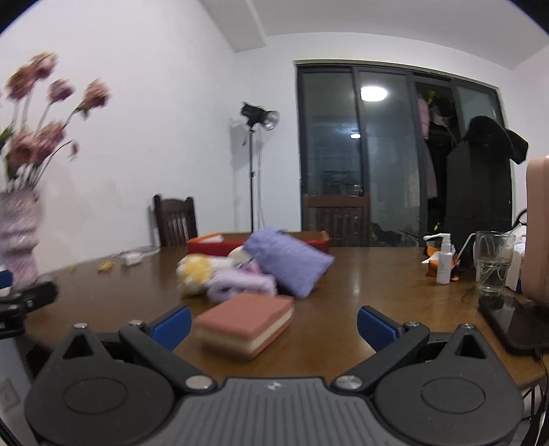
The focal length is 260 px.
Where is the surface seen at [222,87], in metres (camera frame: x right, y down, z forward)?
(-0.445, -1.353, 1.814)

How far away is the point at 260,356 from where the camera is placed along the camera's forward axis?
9.15 inches

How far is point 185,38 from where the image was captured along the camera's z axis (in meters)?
1.14

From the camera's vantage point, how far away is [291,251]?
16.63 inches

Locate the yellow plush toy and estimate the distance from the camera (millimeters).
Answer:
(194, 273), 394 millimeters

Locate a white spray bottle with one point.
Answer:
[444,259]

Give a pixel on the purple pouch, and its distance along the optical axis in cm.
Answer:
[287, 264], 40.3 cm

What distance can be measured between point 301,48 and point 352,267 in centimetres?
239.0

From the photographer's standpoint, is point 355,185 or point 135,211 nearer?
point 135,211

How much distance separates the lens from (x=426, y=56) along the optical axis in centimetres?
167.4

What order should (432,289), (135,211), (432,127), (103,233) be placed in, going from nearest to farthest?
(432,289) → (103,233) → (135,211) → (432,127)

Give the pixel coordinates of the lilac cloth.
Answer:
(242, 283)

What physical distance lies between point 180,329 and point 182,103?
61.11 inches

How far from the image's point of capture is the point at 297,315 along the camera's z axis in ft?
1.08

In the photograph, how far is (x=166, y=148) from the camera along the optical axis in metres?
1.18

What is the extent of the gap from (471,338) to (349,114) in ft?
8.05

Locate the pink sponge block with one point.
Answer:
(245,323)

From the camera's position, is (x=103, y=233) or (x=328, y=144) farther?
(x=328, y=144)

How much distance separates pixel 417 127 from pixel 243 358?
2493 millimetres

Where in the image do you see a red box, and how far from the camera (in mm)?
(209, 245), 557 mm

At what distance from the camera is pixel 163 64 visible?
1.01 meters

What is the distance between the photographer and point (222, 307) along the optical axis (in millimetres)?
276

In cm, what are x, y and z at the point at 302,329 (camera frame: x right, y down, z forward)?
(3.1, 9.5, 28.6)
